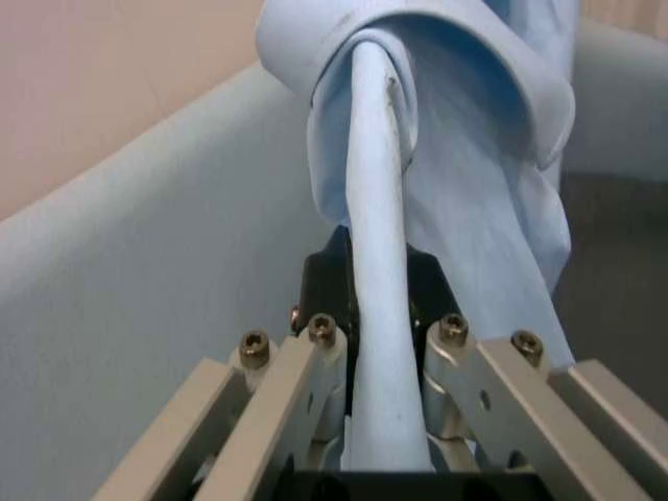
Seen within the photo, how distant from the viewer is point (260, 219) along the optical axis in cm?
51.0

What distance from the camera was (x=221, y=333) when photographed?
49.7 centimetres

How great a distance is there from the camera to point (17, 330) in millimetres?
344

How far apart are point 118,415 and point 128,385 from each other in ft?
0.10

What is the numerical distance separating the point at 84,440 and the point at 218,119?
34.5cm

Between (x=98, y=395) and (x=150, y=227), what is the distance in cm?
16.2

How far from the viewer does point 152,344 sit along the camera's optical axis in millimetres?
434

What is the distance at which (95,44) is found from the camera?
436 mm

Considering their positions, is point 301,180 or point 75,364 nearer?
point 75,364

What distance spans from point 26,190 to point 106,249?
0.14m

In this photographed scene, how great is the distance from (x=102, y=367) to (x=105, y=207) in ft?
0.47

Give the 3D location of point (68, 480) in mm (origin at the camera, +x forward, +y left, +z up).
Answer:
(393, 308, -201)

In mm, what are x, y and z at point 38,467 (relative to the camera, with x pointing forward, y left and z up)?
(372, 325, -179)

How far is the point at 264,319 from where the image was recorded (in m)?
0.54

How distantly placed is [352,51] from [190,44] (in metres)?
0.47

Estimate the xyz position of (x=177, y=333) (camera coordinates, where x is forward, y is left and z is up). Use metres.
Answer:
(0.453, 0.206, -0.082)

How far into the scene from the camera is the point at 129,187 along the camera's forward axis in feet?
1.34

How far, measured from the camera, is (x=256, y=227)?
0.51m

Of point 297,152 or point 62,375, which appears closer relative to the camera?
point 62,375

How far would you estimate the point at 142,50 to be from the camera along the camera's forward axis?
18.68 inches
